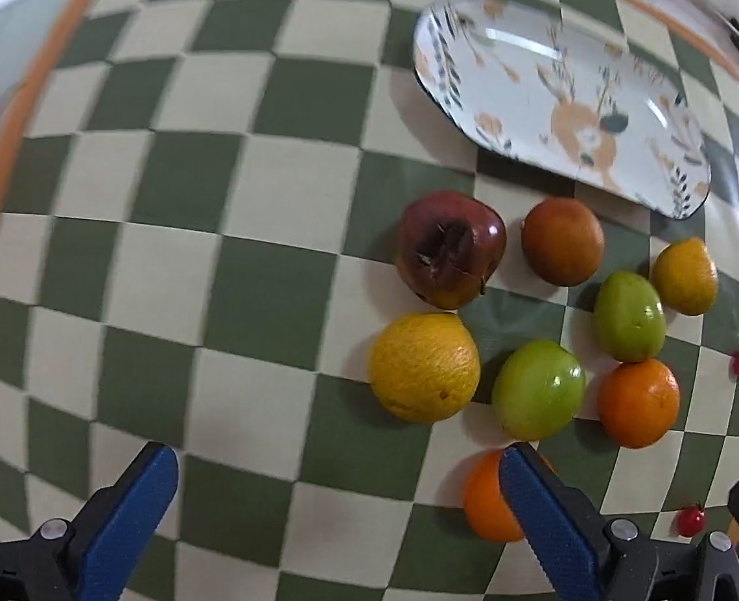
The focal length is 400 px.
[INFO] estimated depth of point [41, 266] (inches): 9.2
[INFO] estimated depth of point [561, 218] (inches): 8.2
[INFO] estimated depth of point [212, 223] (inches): 9.4
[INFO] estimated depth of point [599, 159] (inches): 9.4
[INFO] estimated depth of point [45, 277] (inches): 9.2
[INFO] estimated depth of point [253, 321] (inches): 9.3
